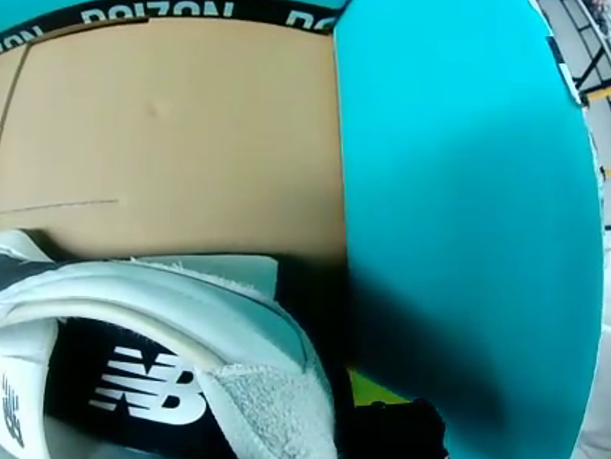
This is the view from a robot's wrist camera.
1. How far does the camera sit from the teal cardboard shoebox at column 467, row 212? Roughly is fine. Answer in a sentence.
The estimated depth of the teal cardboard shoebox at column 467, row 212 from the camera is 0.09 m.
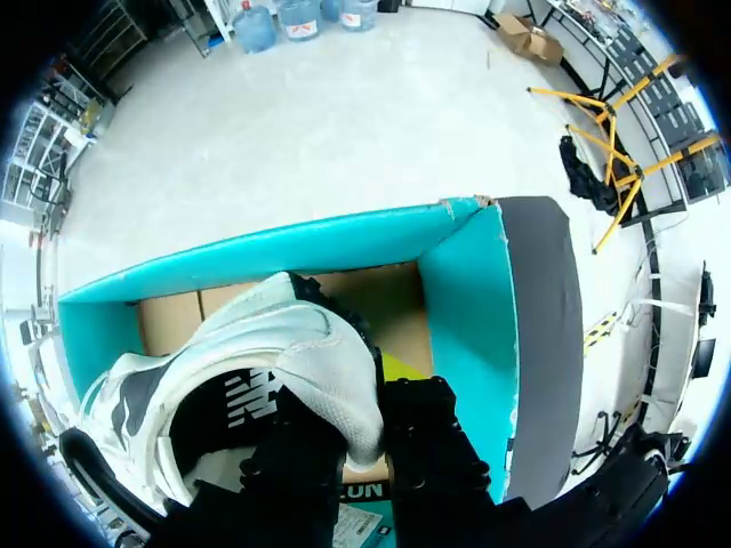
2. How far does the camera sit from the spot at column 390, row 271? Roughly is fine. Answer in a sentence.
The estimated depth of the spot at column 390, row 271 from the camera is 0.24 m.
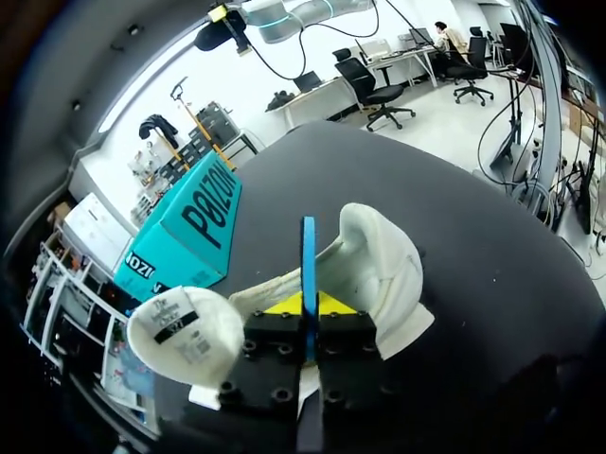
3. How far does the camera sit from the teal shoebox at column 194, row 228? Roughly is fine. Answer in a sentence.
The estimated depth of the teal shoebox at column 194, row 228 from the camera is 0.31 m.
